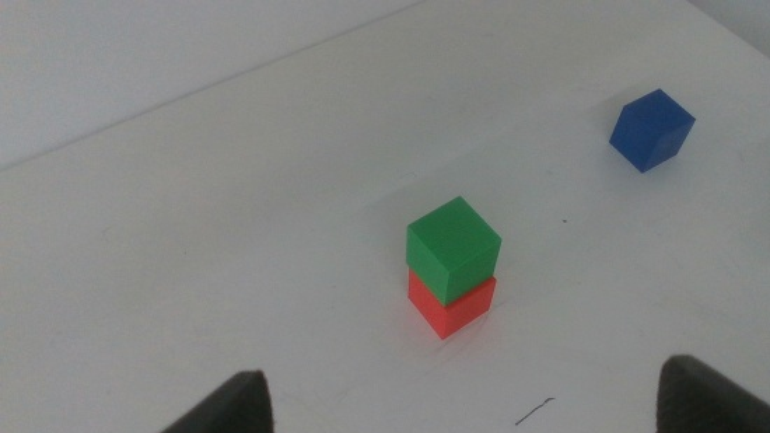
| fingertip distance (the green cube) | 0.34 meters |
